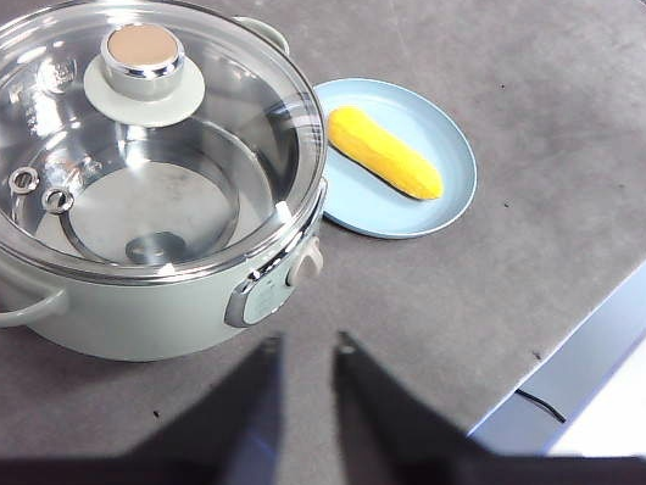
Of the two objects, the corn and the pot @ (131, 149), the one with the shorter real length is the corn.
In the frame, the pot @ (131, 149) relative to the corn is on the left.
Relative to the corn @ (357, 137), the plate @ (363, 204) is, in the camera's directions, 0.5 cm right, 6.5 cm down and 0.5 cm back.
